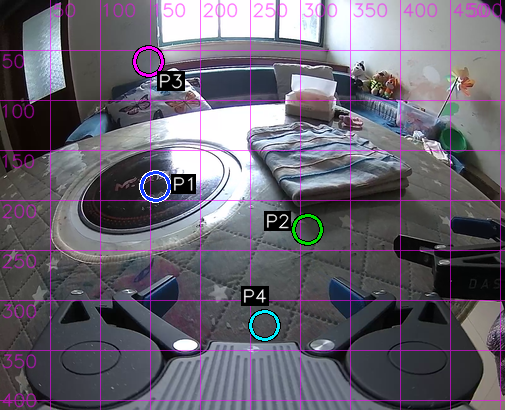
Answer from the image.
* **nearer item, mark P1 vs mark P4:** Mark P4.
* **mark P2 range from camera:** 23.4 centimetres.
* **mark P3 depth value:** 144.1 centimetres.
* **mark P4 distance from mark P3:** 208.2 centimetres.
